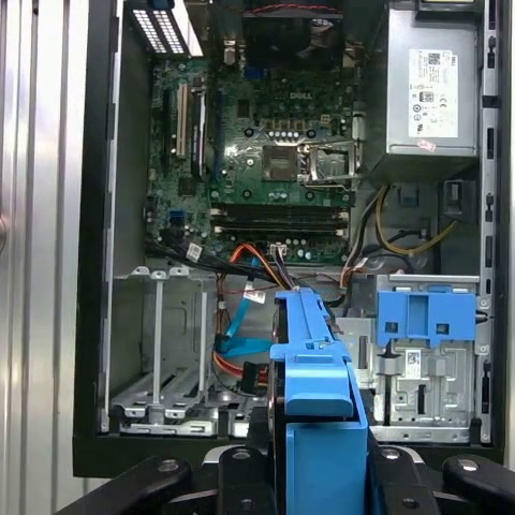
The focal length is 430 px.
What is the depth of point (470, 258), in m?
0.39
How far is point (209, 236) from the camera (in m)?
0.51
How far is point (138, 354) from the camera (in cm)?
49.2
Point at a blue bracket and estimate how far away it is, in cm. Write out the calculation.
Pixel: (435, 315)
Edge pixels: (377, 316), (475, 316)
Size in pixels = 475 − 377 = 98 px
Real size ≈ 8.2 cm
Depth = focal length × real size / size in pixels = 430 × 8.2 / 98 = 36.0 cm
